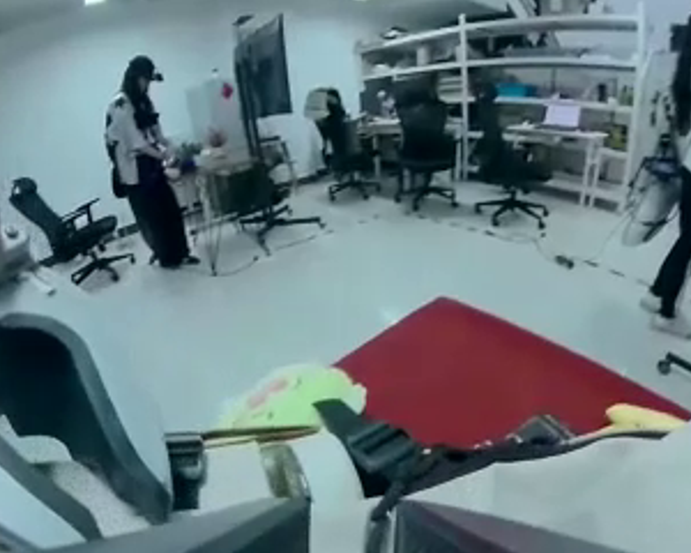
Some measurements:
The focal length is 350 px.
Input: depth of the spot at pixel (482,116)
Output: 268.6 cm
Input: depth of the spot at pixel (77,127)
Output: 309.6 cm
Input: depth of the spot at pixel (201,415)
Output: 128.3 cm
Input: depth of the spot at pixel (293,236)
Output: 298.2 cm
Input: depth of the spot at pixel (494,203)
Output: 292.4 cm
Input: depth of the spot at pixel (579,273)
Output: 191.8 cm
